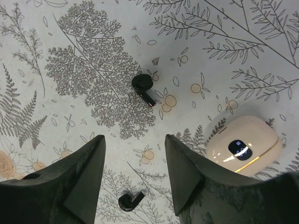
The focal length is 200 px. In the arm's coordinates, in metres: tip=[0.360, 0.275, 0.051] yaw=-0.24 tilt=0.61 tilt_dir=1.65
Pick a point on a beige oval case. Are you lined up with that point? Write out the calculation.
Beige oval case: pixel (244, 148)
Going straight down, the gripper lands at: (145, 119)
Gap right in the picture ≈ 0.082 m
Gap up in the picture ≈ -0.010 m
Picture right, in the arm's axes = (cos(yaw), sin(yaw)) = (cos(-0.24), sin(-0.24)) = (0.971, -0.238)
Picture up, in the arm's axes = (-sin(yaw), cos(yaw)) = (0.238, 0.971)
Move = gap right × picture right + gap up × picture up = 0.082 × (0.971, -0.238) + (-0.010) × (0.238, 0.971) = (0.077, -0.029) m
Target = tip + move = (0.360, 0.275) + (0.077, -0.029) = (0.437, 0.246) m
Length of the move = √(0.077² + (-0.029)²) = 0.082 m
Lined up (within 0.02 m)? 0.082 ≥ 0.02, so no
